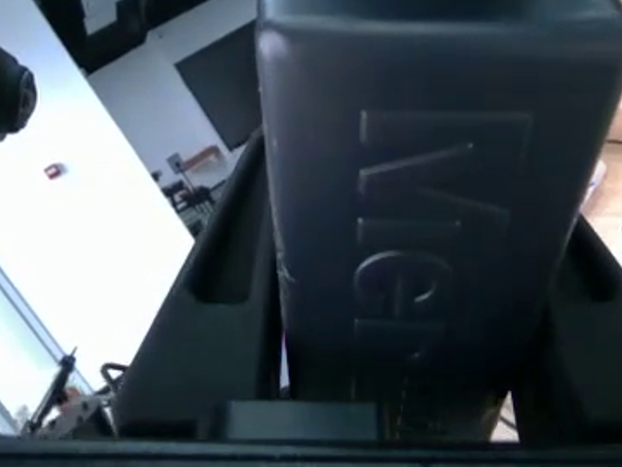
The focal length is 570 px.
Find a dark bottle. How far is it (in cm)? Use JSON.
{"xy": [446, 35], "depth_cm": 5.0}
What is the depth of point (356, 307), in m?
0.073
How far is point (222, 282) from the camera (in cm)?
8.4
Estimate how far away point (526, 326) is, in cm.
7.6
